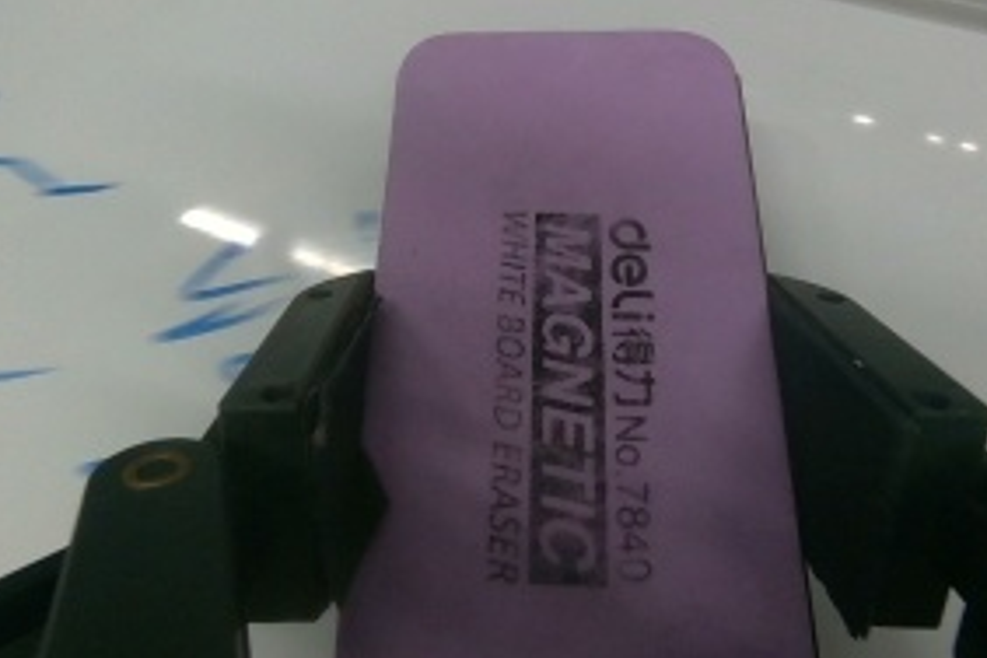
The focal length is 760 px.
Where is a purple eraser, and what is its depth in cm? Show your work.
Position in the image: (579, 582)
Opposite edges: (372, 372), (771, 372)
Size in the image = 771 − 372 = 399 px
Real size ≈ 4.3 cm
Depth = focal length × real size / size in the image = 760 × 4.3 / 399 = 8.2 cm
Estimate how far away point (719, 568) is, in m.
0.075
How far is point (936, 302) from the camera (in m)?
0.124
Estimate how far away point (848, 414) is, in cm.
7.2
